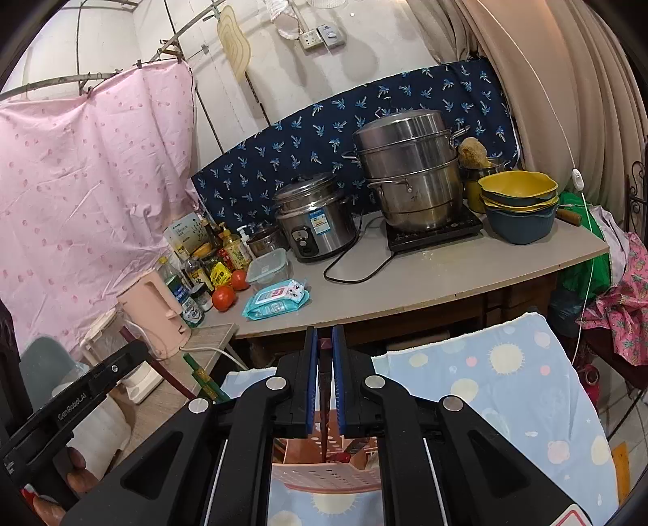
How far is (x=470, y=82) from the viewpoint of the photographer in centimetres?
61.6

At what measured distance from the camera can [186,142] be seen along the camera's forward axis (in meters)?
0.978

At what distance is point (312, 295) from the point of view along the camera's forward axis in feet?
2.249

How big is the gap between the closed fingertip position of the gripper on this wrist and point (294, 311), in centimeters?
53.3

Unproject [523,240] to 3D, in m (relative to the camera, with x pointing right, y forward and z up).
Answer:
(0.504, 0.491, 0.081)

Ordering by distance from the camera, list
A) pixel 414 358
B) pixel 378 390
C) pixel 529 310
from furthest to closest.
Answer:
pixel 529 310, pixel 414 358, pixel 378 390

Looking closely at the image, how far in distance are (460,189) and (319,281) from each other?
498 mm

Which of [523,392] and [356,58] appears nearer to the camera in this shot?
[523,392]

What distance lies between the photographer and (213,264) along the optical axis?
969mm

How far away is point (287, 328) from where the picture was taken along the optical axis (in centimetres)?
60.6

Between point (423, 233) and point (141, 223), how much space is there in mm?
1041

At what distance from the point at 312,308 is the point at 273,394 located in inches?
22.33

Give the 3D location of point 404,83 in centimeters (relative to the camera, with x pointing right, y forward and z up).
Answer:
(29.7, 71.7, 71.3)

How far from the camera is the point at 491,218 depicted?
560mm

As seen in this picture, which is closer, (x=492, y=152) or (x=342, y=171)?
(x=492, y=152)

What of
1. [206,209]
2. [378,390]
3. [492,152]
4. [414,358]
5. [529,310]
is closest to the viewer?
[378,390]

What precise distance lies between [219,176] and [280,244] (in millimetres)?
462

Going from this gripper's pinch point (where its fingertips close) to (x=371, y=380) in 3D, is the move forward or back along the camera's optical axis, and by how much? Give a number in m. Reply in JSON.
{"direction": "back", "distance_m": 0.054}

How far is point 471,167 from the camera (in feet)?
2.143

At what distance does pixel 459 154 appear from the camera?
2.126ft

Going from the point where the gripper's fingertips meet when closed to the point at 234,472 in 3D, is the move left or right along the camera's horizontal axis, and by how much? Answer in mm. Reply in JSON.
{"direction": "left", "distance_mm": 21}

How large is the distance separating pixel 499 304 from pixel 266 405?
0.774 meters

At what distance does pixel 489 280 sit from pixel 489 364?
20.8 centimetres

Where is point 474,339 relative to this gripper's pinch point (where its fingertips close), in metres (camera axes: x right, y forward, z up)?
(0.270, 0.258, -0.087)

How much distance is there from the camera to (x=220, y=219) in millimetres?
1183

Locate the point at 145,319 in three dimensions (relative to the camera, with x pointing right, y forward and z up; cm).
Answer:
(-50.9, 56.7, -13.5)

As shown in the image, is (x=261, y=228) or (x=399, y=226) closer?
(x=399, y=226)
